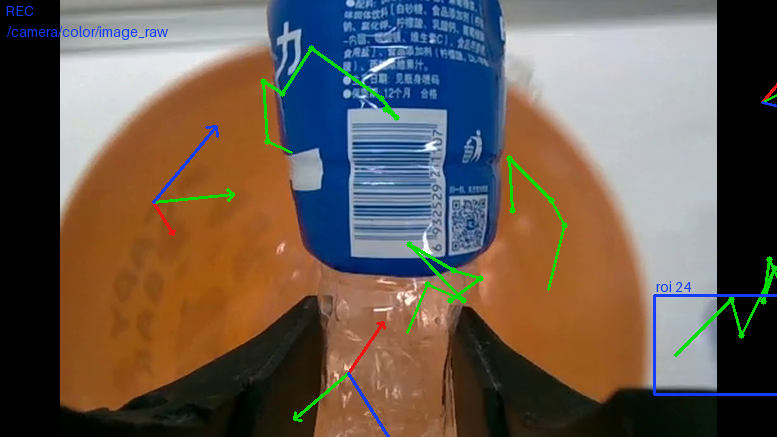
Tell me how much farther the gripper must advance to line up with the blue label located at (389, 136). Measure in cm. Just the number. 0.7
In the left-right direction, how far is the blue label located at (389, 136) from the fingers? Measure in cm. right by 0.2
